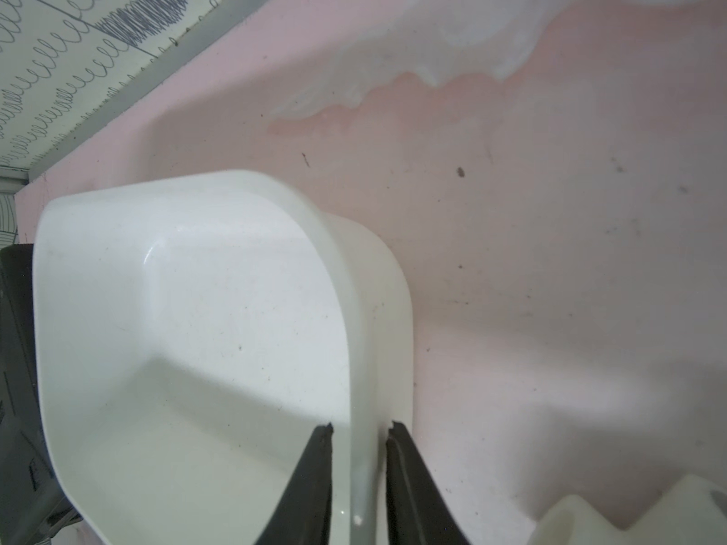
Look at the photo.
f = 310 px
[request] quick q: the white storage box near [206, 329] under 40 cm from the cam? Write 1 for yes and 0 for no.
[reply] 1
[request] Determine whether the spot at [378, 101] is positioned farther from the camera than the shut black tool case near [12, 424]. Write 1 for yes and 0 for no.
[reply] 0
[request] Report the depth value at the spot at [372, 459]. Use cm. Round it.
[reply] ~8 cm
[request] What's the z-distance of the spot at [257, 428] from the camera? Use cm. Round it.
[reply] ~18 cm
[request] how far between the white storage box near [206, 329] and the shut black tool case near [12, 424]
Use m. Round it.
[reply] ~0.19 m
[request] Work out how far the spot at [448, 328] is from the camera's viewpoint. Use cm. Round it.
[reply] ~13 cm
